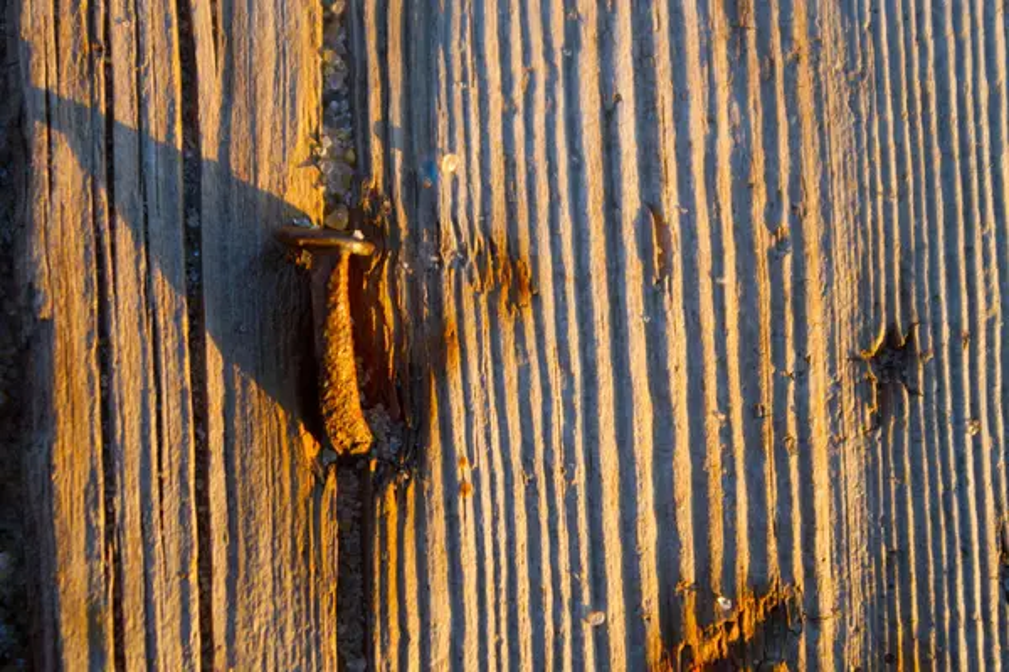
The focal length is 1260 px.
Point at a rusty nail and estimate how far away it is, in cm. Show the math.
Position in the image: (333, 333)
Edges: (322, 229), (348, 454)
Size in pixels = sqrt((348 - 322)^2 + (454 - 229)^2) = 226 px
True size: about 2.1 cm
Depth = focal length * true size / size in pixels = 1260 * 2.1 / 226 = 11.7 cm
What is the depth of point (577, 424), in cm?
12.1
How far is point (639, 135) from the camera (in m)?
0.123
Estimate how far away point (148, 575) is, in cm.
11.7
